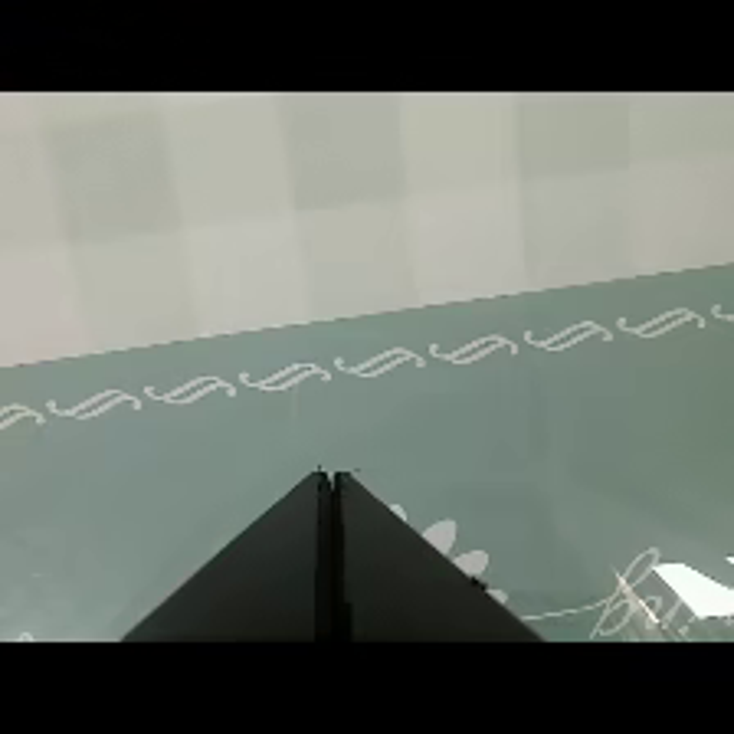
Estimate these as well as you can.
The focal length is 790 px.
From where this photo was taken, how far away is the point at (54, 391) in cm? 29
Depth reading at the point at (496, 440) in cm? 30
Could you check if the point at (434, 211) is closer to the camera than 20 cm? No
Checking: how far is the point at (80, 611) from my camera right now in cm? 31
